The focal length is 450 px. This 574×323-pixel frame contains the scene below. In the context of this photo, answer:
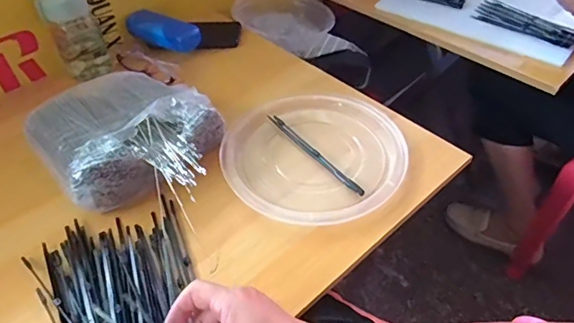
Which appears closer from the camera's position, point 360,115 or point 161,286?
point 161,286

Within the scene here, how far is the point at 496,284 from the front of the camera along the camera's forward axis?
1018mm

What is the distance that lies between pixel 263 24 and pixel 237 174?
477 mm

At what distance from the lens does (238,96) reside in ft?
2.40

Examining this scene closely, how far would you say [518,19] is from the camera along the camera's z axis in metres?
0.86

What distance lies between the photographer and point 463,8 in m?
0.90

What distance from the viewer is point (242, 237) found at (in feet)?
1.66

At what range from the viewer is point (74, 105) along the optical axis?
58.5cm

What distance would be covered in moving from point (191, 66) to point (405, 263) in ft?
2.23

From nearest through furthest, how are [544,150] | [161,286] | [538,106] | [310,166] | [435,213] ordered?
1. [161,286]
2. [310,166]
3. [538,106]
4. [544,150]
5. [435,213]

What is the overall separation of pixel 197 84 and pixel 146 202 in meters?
0.28

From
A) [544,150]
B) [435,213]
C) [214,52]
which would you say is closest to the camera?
[214,52]

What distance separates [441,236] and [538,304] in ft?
0.82

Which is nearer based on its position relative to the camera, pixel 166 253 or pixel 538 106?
pixel 166 253

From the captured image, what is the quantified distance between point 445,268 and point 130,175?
32.00 inches

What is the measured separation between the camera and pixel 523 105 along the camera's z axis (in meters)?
0.91

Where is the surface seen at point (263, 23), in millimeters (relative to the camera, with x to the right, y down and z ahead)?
(-48, -286, 930)

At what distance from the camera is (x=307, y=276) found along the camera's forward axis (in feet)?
1.63

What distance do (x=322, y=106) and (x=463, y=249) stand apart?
2.152 ft

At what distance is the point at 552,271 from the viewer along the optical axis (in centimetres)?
98.3

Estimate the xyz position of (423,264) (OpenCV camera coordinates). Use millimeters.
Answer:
(328, 247, 1079)

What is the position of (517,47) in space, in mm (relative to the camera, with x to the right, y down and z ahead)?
(434, -214, 845)

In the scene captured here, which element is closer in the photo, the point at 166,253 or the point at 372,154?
the point at 166,253
